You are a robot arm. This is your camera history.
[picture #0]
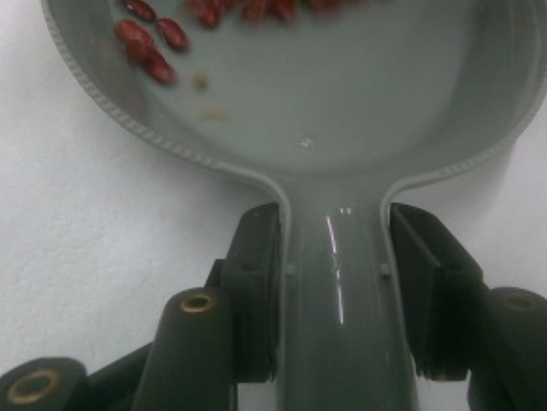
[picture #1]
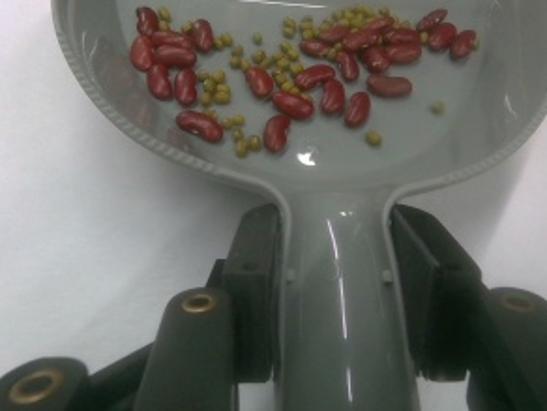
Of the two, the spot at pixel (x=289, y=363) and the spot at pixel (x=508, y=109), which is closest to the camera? The spot at pixel (x=289, y=363) is closest.
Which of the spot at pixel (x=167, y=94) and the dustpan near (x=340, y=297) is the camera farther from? That's the spot at pixel (x=167, y=94).
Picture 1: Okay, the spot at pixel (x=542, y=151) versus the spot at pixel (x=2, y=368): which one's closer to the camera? The closer one is the spot at pixel (x=2, y=368).
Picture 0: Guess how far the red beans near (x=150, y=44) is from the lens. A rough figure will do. It's roughly 15 centimeters from the lens.
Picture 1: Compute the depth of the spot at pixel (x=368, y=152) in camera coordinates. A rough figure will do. 14 centimeters.
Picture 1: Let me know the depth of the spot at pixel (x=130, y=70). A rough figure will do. 15 centimeters.
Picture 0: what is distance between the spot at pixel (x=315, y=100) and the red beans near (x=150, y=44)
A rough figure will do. That's roughly 6 centimeters.
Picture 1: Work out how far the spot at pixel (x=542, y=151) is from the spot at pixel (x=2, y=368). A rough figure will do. That's roughly 22 centimeters.
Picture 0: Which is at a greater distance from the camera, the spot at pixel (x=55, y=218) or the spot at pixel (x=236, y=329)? the spot at pixel (x=55, y=218)
